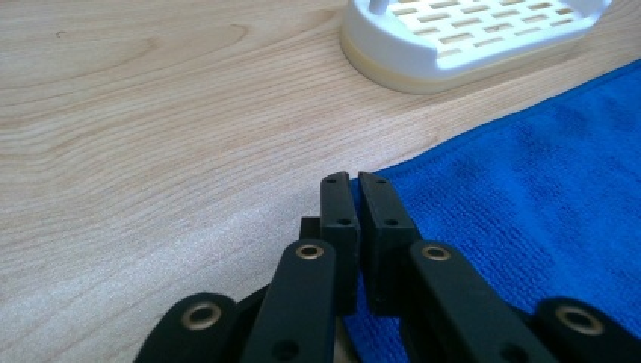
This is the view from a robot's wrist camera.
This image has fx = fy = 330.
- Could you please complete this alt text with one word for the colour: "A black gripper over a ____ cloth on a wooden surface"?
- Blue
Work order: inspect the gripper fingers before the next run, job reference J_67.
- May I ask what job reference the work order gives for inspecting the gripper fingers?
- The job reference is J_67.
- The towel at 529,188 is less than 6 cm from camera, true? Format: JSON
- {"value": false}
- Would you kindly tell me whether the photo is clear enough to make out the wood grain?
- Yes, the wood grain can be seen clearly.
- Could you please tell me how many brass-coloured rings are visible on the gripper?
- There are four brass-coloured rings visible on the gripper.
